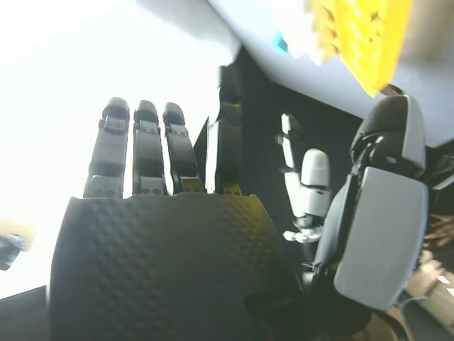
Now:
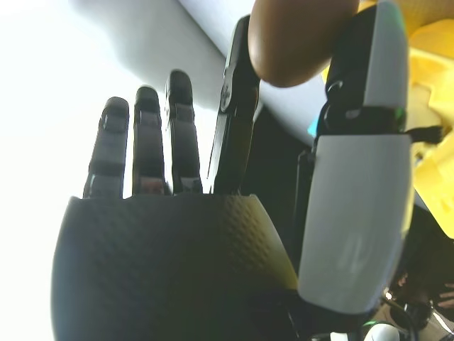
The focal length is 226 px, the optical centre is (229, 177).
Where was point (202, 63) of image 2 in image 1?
out of view
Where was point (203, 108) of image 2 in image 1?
[189, 36]
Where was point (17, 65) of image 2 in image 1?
out of view
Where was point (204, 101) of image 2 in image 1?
[189, 30]
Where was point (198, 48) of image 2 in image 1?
out of view
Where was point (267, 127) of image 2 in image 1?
[248, 71]
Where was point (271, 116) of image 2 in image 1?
[251, 59]
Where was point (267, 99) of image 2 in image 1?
[242, 34]
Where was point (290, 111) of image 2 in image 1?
[261, 41]
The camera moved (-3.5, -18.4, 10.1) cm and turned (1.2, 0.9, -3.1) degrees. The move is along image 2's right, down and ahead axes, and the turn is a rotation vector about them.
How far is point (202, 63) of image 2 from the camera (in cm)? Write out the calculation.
In image 1: out of view, so can't triangulate
Estimated depth: about 33.9 cm
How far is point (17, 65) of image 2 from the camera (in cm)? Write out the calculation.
In image 1: out of view, so can't triangulate
Estimated depth: about 20.9 cm
